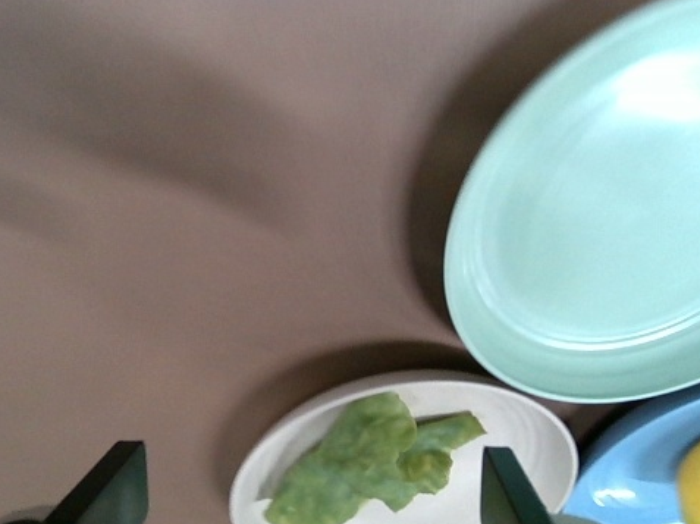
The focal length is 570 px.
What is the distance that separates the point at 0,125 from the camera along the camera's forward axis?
20.7 centimetres

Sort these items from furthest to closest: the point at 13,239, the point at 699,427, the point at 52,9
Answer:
the point at 699,427 → the point at 13,239 → the point at 52,9

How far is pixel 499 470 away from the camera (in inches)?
5.30

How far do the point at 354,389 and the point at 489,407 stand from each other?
0.077 metres

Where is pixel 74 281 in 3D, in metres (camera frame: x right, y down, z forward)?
(-0.120, 0.008, 0.247)

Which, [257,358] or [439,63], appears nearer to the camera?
[439,63]

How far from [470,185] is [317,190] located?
0.062 metres

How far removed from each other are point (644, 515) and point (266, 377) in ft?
0.935

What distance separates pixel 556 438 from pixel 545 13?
0.691 ft

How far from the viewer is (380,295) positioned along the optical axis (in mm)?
266

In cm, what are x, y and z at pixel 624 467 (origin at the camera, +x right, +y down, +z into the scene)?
(16.8, 12.6, 34.6)

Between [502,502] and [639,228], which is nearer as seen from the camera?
[502,502]

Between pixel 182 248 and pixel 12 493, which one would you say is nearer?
pixel 182 248

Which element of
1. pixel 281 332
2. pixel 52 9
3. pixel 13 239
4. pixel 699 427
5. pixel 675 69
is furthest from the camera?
pixel 699 427

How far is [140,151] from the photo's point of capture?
8.56 inches

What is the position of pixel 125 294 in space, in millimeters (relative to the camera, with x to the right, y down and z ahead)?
(-100, 14, 253)

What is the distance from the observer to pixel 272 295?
261mm

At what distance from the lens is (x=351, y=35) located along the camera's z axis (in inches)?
7.91

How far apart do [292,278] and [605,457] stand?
0.689 ft

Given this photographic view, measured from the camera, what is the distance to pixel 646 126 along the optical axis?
0.728 ft

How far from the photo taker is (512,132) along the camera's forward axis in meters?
0.206

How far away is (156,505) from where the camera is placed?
34.1cm

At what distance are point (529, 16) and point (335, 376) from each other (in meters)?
0.187
